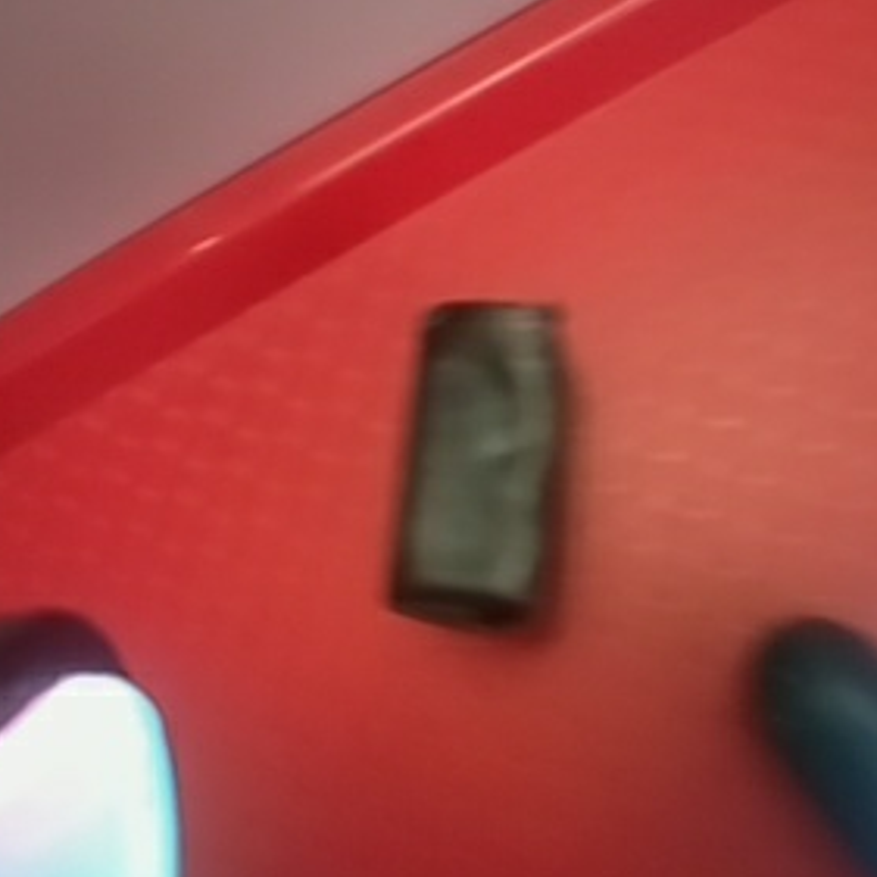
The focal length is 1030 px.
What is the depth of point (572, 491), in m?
0.19
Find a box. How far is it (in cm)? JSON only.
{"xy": [482, 460], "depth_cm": 15.3}
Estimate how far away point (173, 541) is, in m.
0.20
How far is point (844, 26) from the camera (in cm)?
20.6
